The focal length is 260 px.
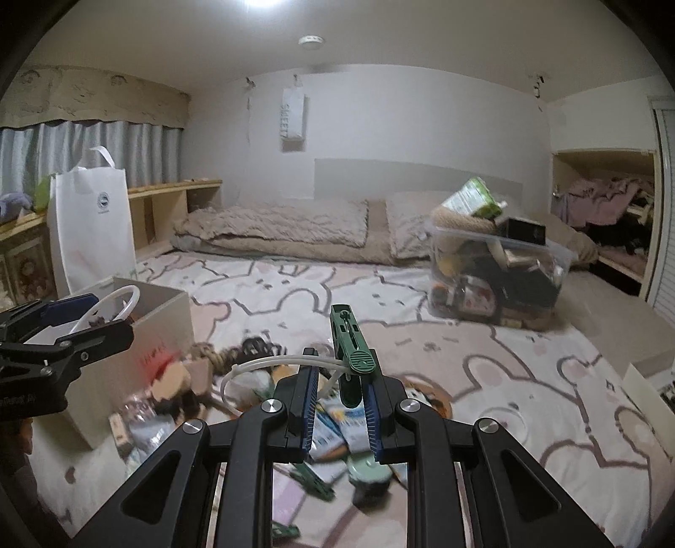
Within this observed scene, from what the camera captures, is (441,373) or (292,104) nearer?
(441,373)

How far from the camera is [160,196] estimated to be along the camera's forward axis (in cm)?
101.5

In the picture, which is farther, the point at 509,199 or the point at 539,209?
the point at 539,209

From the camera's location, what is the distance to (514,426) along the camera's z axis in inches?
10.01

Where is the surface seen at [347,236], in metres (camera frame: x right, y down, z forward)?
(0.027, -0.194, 0.938)

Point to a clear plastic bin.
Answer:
(498, 274)

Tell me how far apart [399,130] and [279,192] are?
0.717 meters

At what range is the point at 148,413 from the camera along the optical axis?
23.0 centimetres

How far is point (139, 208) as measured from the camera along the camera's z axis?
3.195 ft

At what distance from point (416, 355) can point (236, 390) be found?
0.300 m

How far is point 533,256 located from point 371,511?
1.782 feet

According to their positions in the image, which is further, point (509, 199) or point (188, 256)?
point (509, 199)

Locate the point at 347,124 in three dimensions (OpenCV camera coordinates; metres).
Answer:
(0.038, -0.838, 1.134)

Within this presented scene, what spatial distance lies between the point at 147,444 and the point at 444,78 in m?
1.688

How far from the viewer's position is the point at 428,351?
1.460ft

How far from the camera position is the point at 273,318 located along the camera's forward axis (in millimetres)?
552

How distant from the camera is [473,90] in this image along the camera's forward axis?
95.3 centimetres

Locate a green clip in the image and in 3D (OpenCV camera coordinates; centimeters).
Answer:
(352,350), at (0.6, 2.6, 11.0)

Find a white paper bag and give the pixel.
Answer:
(91, 224)

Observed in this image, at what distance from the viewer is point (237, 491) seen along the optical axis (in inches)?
1.73
